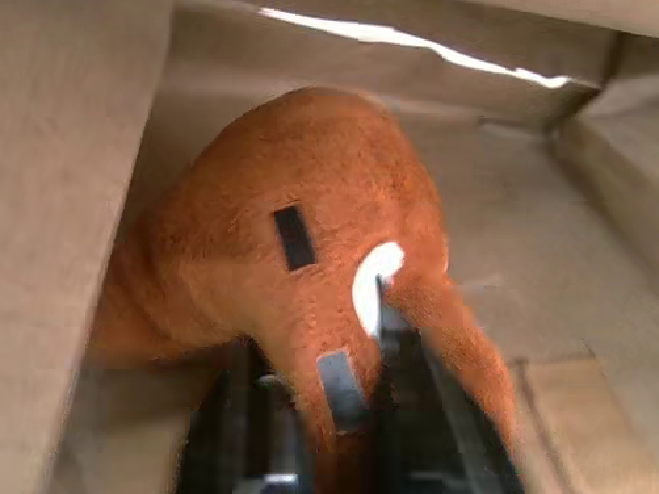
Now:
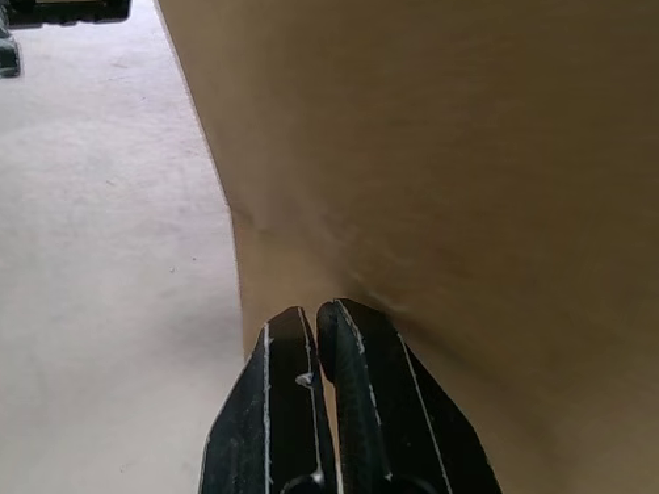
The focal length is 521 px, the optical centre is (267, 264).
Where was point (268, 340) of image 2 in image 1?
on the gripper
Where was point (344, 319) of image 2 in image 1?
on the gripper
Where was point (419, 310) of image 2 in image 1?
moved
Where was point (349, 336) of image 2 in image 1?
on the gripper
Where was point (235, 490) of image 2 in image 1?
on the gripper
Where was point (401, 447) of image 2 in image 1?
on the gripper
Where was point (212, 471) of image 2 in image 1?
on the gripper
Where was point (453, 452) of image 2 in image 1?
on the gripper
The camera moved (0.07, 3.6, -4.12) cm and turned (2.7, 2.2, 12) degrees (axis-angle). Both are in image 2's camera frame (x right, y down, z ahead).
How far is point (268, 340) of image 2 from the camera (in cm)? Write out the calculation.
Match in image 1: it moves with the camera, so can't triangulate
Depth by eye ≈ 7.8 cm
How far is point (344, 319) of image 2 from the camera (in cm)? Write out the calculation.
Match in image 1: it moves with the camera, so can't triangulate
Depth by eye ≈ 8.1 cm
